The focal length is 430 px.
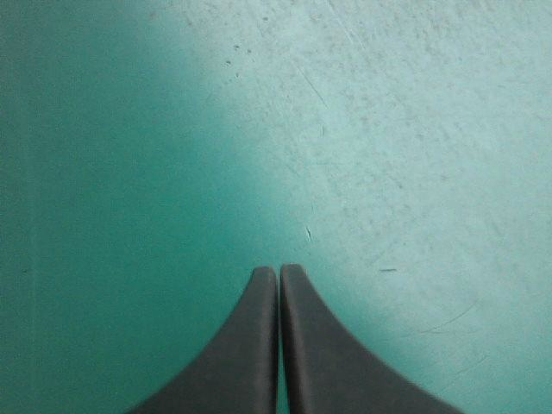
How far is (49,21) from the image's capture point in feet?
1.142

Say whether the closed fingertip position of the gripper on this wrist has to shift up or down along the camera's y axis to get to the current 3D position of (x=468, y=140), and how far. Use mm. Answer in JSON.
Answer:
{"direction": "up", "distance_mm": 59}

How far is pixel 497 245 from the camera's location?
0.791 ft

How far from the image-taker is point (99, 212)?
293 millimetres

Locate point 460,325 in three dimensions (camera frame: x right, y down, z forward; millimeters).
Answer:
(102, 76, 234)

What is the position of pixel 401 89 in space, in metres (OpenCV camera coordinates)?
(0.083, -0.063, 0.277)

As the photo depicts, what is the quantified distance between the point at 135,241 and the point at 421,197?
0.601 ft

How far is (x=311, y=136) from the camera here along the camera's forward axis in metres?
0.280

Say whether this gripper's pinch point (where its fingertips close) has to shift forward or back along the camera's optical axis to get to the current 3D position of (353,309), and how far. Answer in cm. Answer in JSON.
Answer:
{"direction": "forward", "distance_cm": 12.6}

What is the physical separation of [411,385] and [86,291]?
10.21 inches

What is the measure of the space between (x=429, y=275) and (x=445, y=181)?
0.187 feet

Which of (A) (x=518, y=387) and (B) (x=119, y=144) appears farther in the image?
(B) (x=119, y=144)

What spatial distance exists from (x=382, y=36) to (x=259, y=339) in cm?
25.9

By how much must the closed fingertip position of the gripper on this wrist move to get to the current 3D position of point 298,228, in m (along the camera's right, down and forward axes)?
(0.015, -0.005, 0.145)

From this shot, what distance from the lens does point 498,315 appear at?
9.11 inches

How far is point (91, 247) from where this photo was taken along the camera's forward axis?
0.941 ft

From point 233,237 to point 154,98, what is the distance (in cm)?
12.0

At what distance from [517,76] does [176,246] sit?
0.239 metres

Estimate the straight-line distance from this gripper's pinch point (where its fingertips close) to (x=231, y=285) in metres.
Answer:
0.148

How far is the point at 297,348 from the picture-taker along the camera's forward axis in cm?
7.8

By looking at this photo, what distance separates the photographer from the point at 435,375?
229mm

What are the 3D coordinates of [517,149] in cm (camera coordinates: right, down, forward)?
(14.4, -2.1, 25.4)

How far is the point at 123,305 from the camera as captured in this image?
0.271 m
